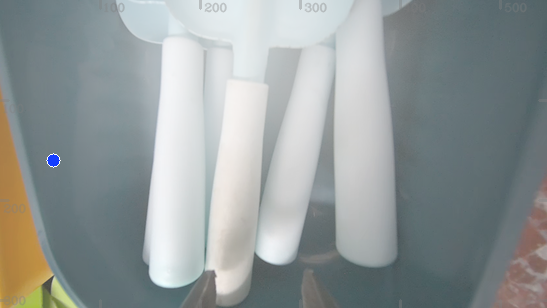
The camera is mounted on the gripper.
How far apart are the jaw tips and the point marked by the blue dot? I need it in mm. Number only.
103

